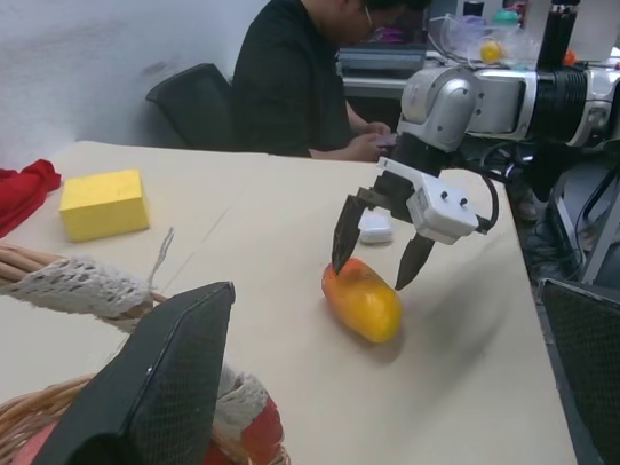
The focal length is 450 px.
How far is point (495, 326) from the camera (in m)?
0.429
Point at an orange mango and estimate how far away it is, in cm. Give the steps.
Position in the image: (365, 304)
Edges: (328, 266), (395, 334)
Apparent size = √((395 - 328)² + (334 - 266)²) = 95 px
Physical size ≈ 9.2 cm
Depth = focal length × physical size / apparent size = 450 × 9.2 / 95 = 43.6 cm
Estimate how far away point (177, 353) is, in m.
0.070
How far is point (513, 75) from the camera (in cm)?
36.7
